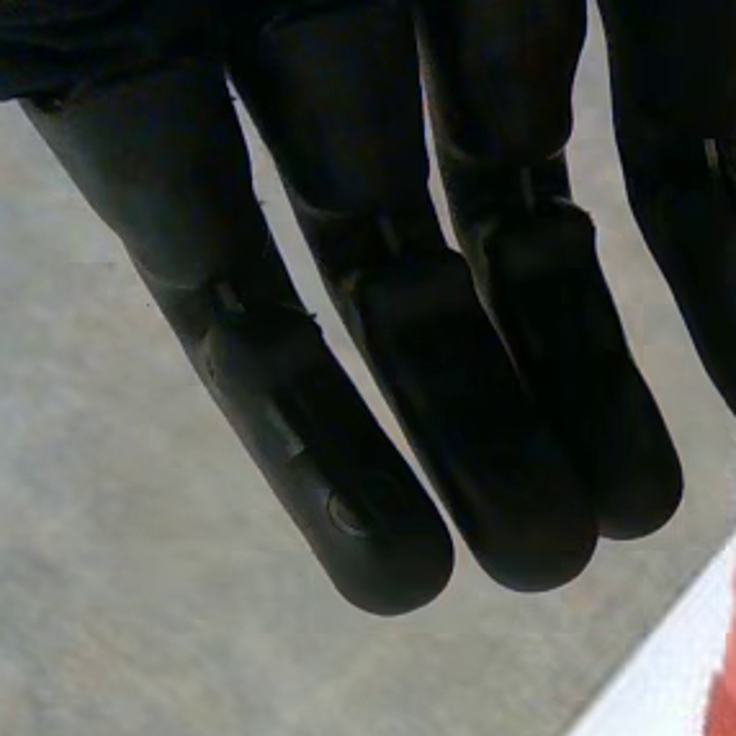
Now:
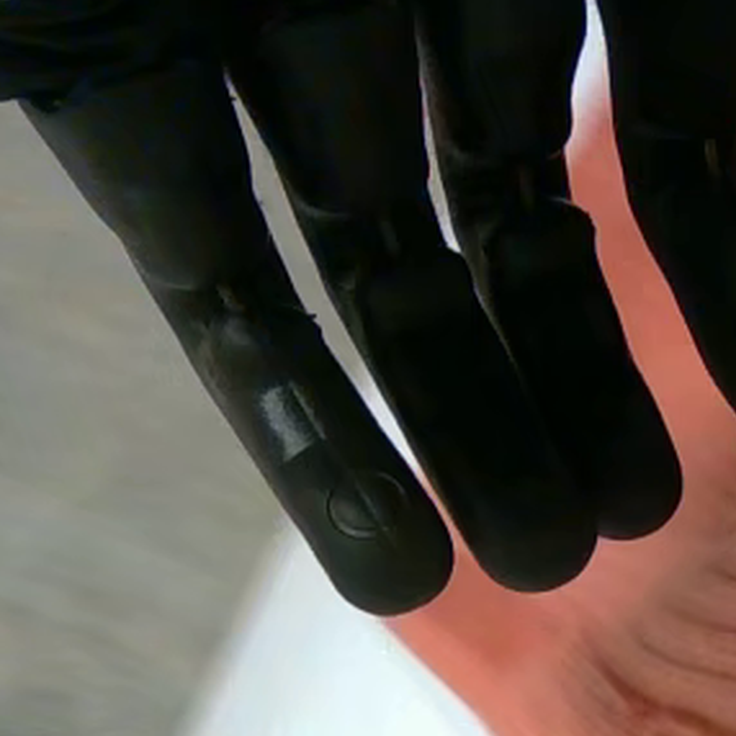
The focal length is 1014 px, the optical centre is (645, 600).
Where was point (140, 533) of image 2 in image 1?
[402, 735]
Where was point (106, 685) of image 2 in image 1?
out of view
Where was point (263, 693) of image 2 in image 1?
out of view
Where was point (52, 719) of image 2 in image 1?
out of view
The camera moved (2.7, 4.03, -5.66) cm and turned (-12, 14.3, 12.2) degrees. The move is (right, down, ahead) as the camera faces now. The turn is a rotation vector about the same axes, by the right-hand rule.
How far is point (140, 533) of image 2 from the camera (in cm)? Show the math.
In image 1: (402, 735)
Lens distortion: small
Corrected for the turn = (402, 735) rotated by (12, -14.3, -12.2) degrees = (132, 606)
Shift in y = 606 - 533 = 73 px
Pixels from centre = 606 - 600 = 6 px
Depth = (focal length · move down - pixels from centre · move ahead) / shift = (1014 · 4.03 - 6 · (-5.66)) / 73 = (4086.42 - (-33.96)) / 73 = 4120.38 / 73 = 56.4 cm
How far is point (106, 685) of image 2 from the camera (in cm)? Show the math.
In image 1: out of view, so can't triangulate
Estimated depth ≈ 59.0 cm
